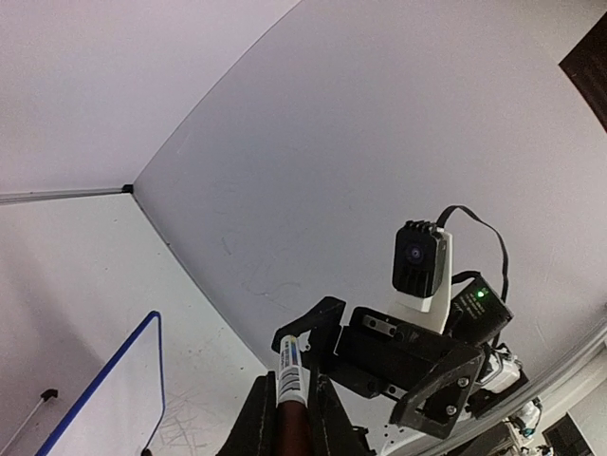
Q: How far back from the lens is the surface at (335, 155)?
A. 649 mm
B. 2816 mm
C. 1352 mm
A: A
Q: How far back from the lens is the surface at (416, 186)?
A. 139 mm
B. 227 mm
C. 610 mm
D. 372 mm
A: C
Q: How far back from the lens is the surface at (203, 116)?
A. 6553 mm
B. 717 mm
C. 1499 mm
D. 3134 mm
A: B
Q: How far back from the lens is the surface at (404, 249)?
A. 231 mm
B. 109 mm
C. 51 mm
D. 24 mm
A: A
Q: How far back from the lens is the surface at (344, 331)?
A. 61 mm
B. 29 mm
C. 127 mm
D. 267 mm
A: D
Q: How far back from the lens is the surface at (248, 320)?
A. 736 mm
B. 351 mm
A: A
